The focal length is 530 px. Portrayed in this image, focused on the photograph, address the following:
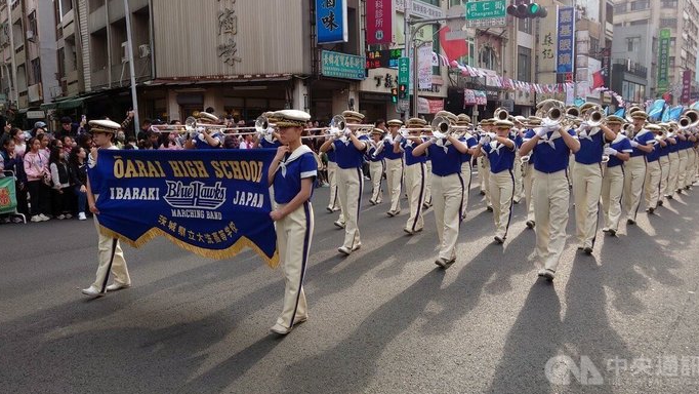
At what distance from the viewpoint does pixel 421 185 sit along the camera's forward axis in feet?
31.4

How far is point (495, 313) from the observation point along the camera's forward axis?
16.8 feet

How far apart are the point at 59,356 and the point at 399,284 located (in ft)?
11.2

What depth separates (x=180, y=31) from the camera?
23114mm

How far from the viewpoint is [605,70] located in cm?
5244

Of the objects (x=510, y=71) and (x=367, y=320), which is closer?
(x=367, y=320)

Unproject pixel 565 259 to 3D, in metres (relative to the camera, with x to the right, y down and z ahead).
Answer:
(2.96, 0.85, 7.20)

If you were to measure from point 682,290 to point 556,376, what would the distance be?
2873mm

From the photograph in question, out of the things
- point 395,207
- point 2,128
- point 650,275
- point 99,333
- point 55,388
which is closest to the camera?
point 55,388

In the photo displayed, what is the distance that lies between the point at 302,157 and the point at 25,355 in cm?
278

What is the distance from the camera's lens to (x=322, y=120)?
23749 millimetres

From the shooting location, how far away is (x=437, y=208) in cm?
727

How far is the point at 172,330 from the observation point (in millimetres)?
4898

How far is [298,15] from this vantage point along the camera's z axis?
21.0 m

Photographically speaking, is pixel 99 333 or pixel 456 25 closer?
pixel 99 333

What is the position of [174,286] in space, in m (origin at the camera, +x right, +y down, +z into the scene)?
(-2.02, 1.04, 6.24)

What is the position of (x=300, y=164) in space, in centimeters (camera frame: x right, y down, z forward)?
(-43, -28, 470)

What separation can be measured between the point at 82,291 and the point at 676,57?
299 ft

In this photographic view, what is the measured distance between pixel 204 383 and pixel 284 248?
4.68 feet

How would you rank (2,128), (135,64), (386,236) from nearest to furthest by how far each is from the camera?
1. (386,236)
2. (2,128)
3. (135,64)

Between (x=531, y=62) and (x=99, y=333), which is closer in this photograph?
(x=99, y=333)

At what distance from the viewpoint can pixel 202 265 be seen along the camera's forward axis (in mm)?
7097

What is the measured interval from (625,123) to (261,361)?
8570mm
